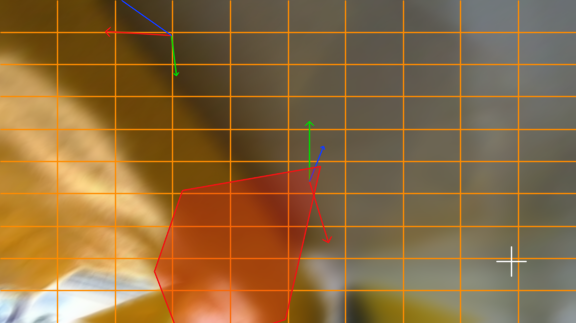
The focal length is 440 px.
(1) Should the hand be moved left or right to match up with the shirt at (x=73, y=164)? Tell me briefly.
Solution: Aligning the TCP with the shirt at (x=73, y=164) requires a shift to the left.
